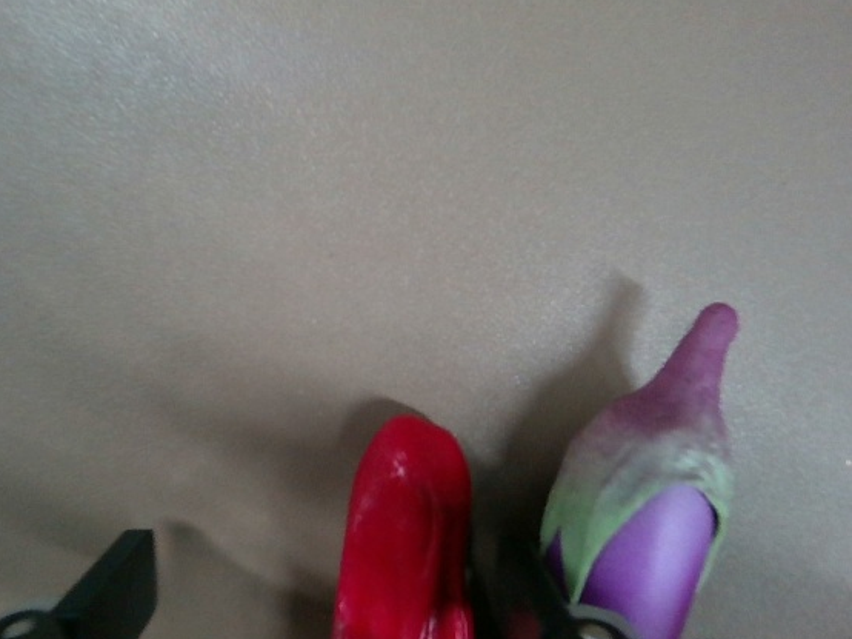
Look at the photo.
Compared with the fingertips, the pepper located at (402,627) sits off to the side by 0.7 inches right.
